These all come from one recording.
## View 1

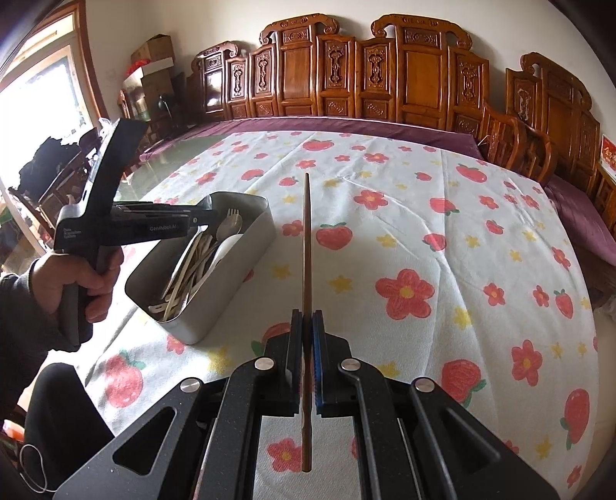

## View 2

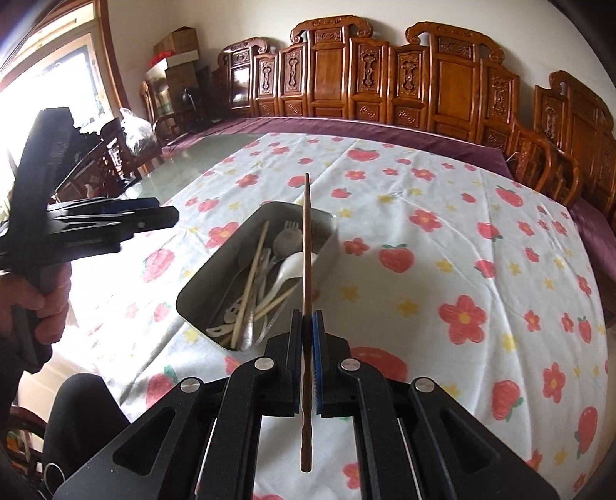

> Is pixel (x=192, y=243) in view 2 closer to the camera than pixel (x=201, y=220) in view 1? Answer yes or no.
No
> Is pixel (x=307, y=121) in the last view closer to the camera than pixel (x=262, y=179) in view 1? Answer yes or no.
No
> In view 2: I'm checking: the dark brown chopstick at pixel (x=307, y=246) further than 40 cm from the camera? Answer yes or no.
No
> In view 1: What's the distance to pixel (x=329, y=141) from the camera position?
56.3 cm
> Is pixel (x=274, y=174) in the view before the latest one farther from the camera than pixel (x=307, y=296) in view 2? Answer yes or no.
Yes
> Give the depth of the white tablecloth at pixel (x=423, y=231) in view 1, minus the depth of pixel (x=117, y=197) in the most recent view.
-63.8 cm
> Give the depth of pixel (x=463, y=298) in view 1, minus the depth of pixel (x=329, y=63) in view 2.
-77.2 cm
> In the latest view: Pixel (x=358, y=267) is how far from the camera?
30.7 cm
